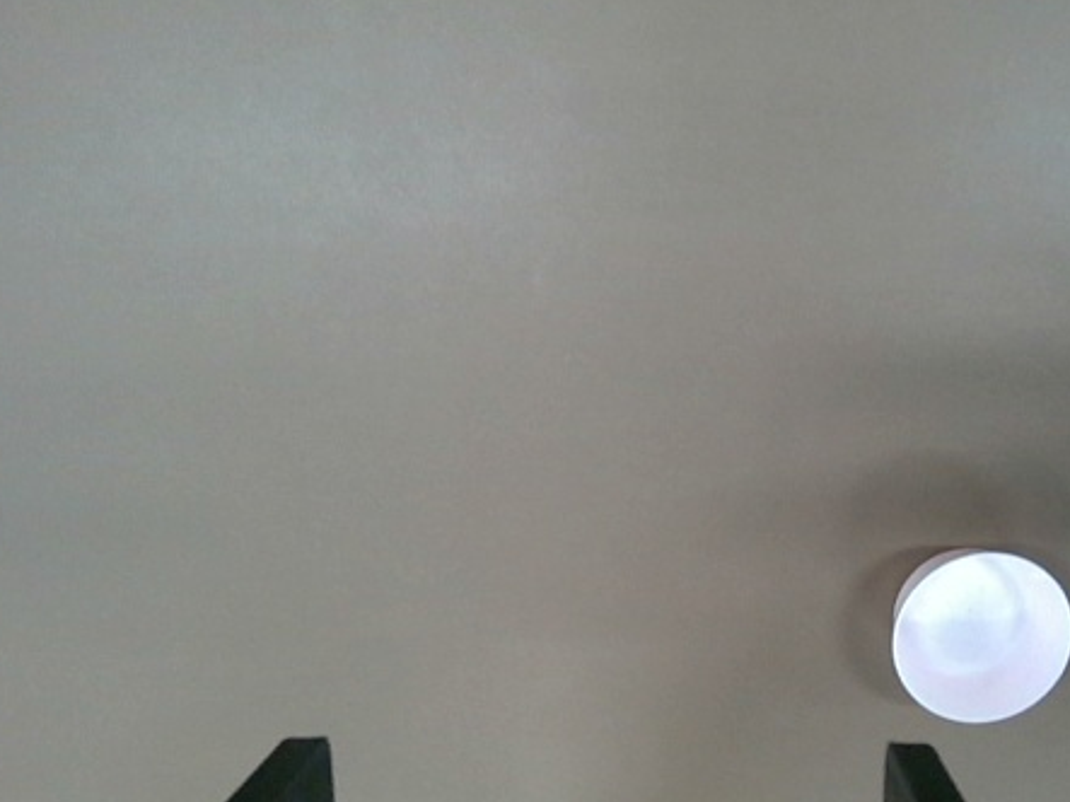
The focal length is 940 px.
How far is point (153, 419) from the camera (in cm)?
61.9
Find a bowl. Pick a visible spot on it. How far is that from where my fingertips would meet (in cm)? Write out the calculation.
Where the fingertips would meet: at (608, 799), depth ≈ 16.4 cm
Bowl: at (984, 636), depth ≈ 64.8 cm
Forward = object depth - fingertip depth = 64.8 - 16.4 = 48.4 cm
Right of the fingertips ≈ 23.0 cm
Down from the fingertips ≈ 7.0 cm
Distance = sqrt(forward^2 + right^2 + down^2) = sqrt(48.4^2 + 23.0^2 + 7.0^2) = 54.0 cm
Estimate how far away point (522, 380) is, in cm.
61.4
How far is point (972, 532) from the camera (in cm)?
63.9
